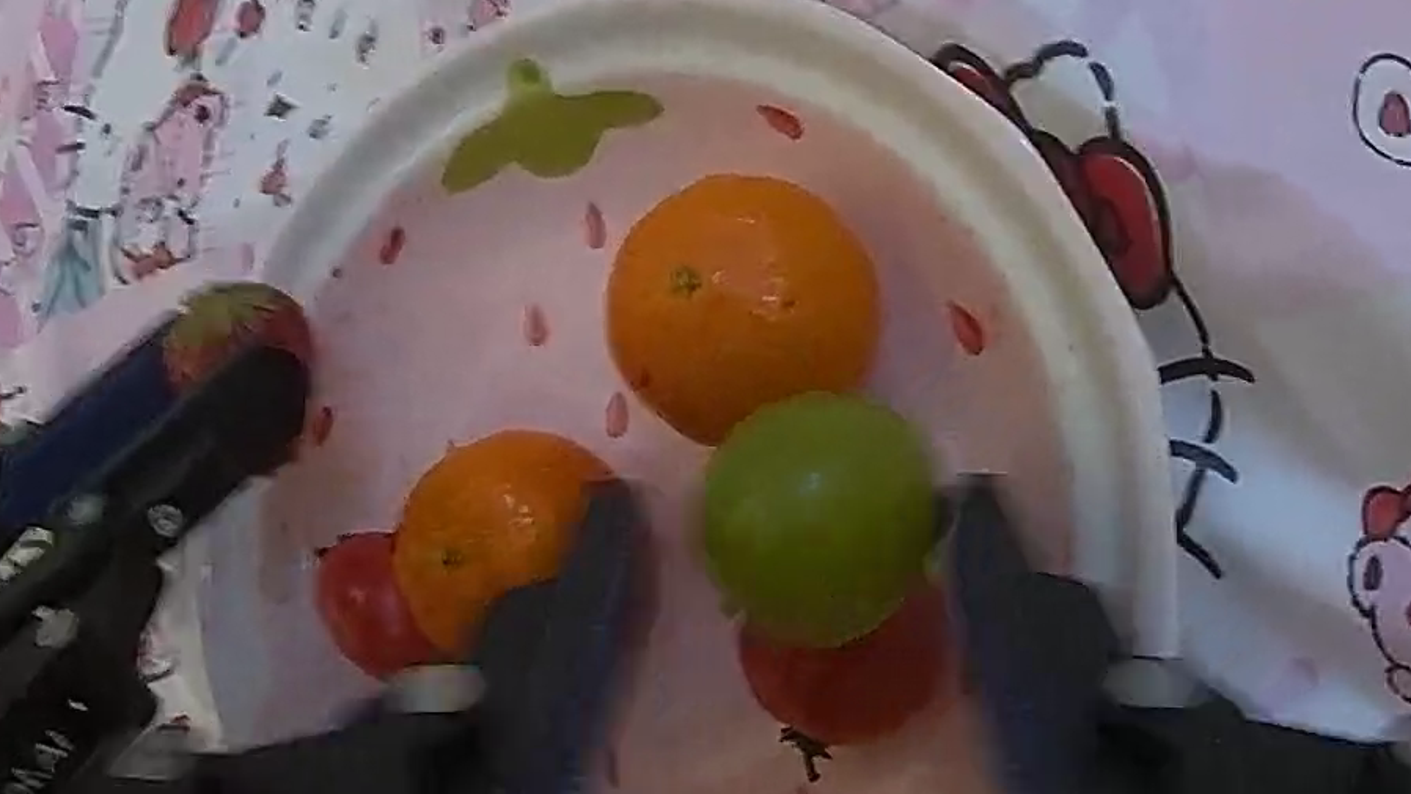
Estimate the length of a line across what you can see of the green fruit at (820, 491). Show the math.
True size ~ 3.3 cm
Opposite edges: (820, 393), (820, 646)
Apparent size = 646 - 393 = 253 px
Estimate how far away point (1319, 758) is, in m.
0.07
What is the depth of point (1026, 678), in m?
0.08
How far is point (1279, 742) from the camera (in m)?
0.07
